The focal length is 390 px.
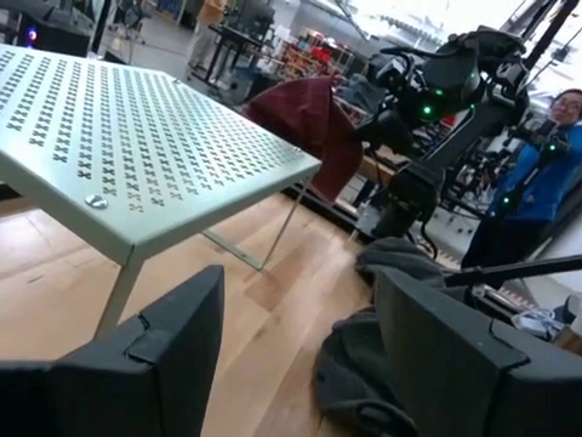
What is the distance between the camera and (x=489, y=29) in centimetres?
58.5

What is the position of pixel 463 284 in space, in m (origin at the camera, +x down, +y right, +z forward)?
(0.123, 0.319, 0.746)

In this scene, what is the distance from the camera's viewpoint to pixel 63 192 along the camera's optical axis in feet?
0.505

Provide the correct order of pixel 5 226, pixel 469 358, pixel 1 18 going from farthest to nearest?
1. pixel 1 18
2. pixel 5 226
3. pixel 469 358

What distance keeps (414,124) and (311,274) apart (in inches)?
11.38

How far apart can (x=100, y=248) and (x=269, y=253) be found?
1.233ft

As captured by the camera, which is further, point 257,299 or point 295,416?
point 257,299

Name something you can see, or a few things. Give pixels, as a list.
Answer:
- person (574,147)

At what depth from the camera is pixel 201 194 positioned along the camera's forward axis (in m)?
0.226

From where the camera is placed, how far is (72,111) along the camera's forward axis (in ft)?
0.789

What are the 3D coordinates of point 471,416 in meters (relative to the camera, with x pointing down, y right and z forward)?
(0.033, 0.030, 0.067)

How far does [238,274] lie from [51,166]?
1.030 feet

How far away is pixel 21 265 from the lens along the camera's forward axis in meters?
0.317

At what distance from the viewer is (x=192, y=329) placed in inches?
2.86

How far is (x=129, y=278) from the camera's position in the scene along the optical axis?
164 mm

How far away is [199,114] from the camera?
38.8 cm

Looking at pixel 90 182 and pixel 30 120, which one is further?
pixel 30 120

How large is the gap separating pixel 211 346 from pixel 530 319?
2.607 ft
